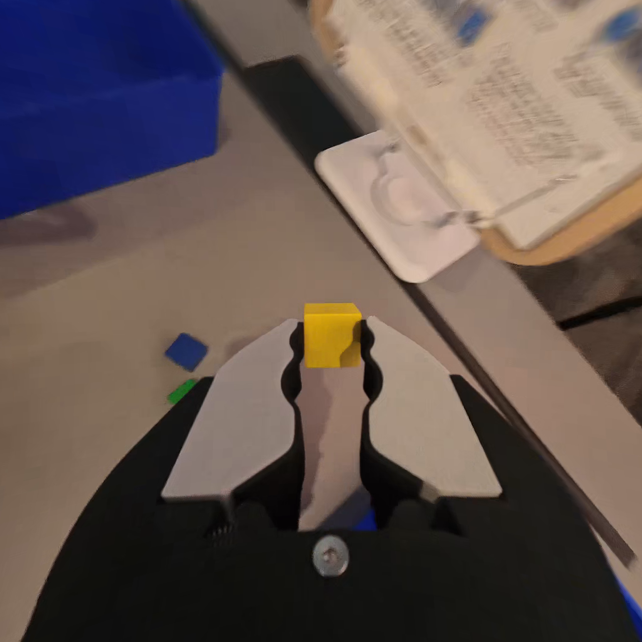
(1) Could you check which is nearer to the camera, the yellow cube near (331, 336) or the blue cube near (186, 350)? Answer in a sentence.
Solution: Looking at the yellow cube near (331, 336) and the blue cube near (186, 350), the camera sits closer to the yellow cube.
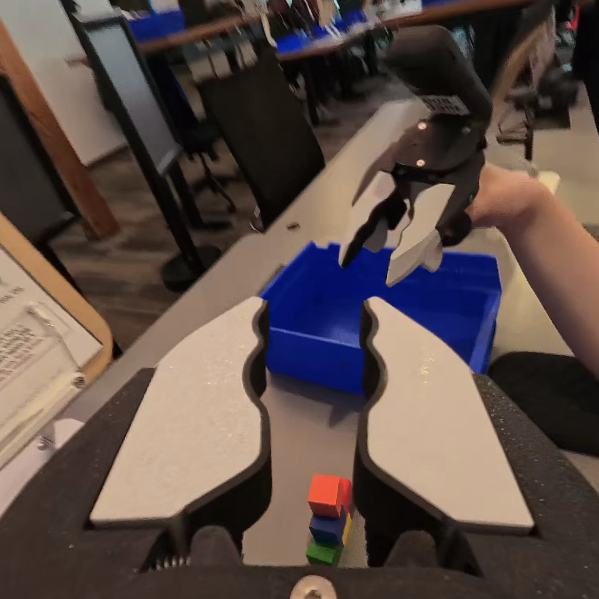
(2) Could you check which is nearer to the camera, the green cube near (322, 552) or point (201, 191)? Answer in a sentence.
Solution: Looking at the green cube near (322, 552) and point (201, 191), the camera sits closer to the green cube near (322, 552).
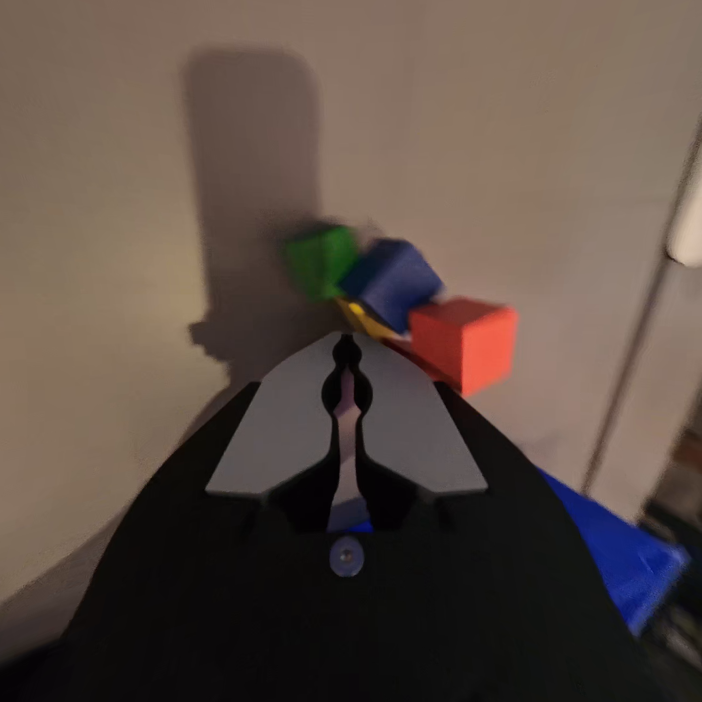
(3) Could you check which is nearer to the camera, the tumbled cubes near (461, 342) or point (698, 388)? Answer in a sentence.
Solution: Looking at the tumbled cubes near (461, 342) and point (698, 388), the camera sits closer to the tumbled cubes near (461, 342).
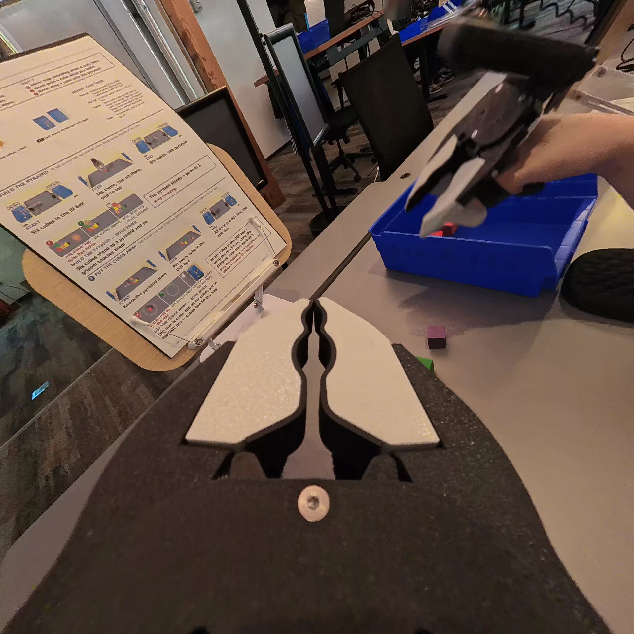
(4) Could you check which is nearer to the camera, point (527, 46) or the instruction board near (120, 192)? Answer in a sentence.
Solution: Looking at point (527, 46) and the instruction board near (120, 192), the camera sits closer to point (527, 46).
